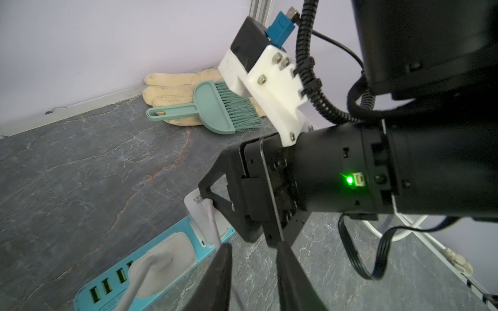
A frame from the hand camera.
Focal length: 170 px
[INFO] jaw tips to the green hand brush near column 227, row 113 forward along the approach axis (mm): 270
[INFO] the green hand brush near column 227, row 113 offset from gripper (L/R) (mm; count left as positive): 43
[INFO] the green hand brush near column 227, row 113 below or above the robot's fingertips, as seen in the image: above
